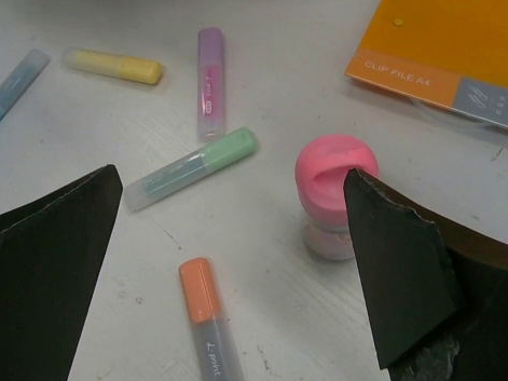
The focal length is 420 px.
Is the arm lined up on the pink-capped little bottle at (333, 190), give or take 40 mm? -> nope
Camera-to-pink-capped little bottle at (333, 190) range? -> 204 mm
